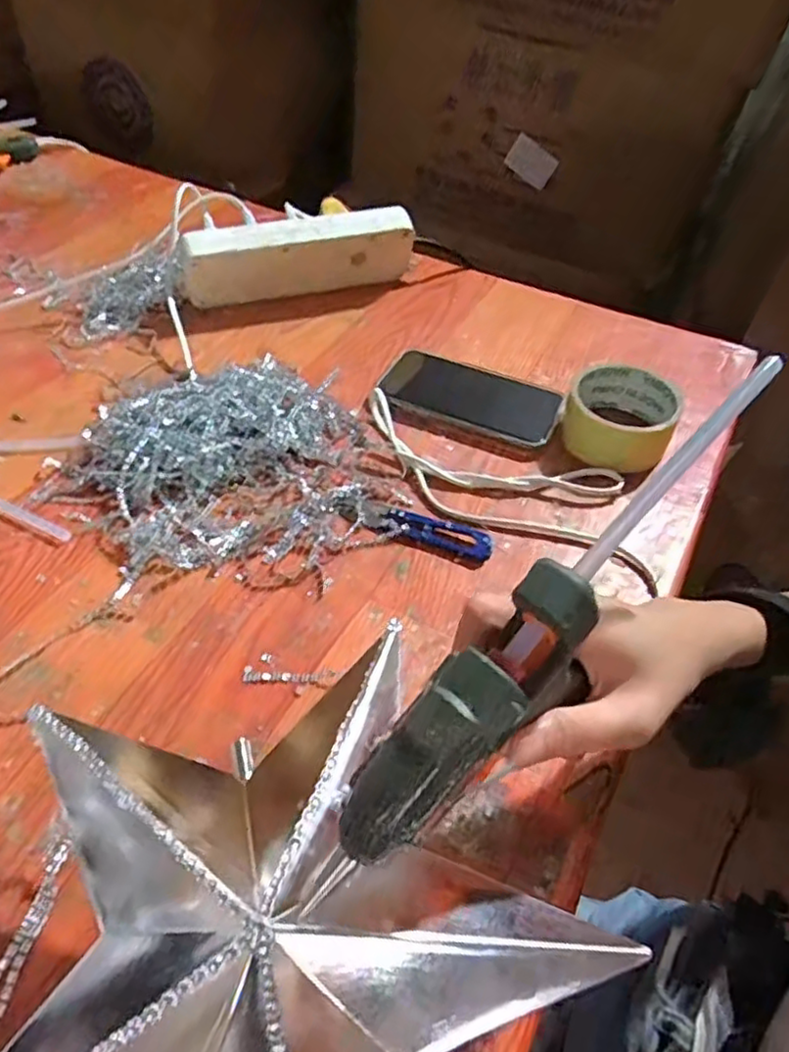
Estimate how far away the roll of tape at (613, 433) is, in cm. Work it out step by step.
Endpoints: (560, 420), (678, 420)
Physical span ≈ 9.5 cm
Span in the image = 678 - 560 = 118 px
Focal length ≈ 660 px
Depth = focal length × physical span / span in the image = 660 × 9.5 / 118 = 53.1 cm
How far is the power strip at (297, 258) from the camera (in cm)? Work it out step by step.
Endpoints: (182, 272), (414, 241)
Physical span ≈ 22.8 cm
Span in the image = √((414 - 182)² + (272 - 241)²) = 234 px
Depth = focal length × physical span / span in the image = 660 × 22.8 / 234 = 64.3 cm
